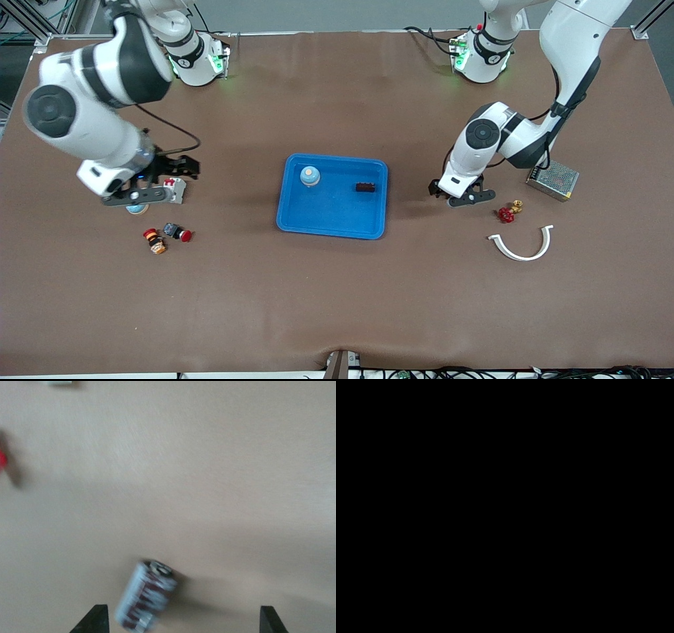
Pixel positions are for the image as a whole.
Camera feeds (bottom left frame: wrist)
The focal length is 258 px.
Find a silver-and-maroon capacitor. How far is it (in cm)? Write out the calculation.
Position in the image: (146, 597)
Endpoints: (129, 630), (162, 564)
Size in pixels = sqrt((162 - 129)^2 + (630 - 564)^2) = 74 px
Physical size: about 5.2 cm
Distance from the camera = focal length * physical size / size in pixels = 258 * 5.2 / 74 = 18.1 cm
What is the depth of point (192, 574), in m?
0.20
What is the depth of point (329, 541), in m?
0.19
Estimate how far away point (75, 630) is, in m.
0.12
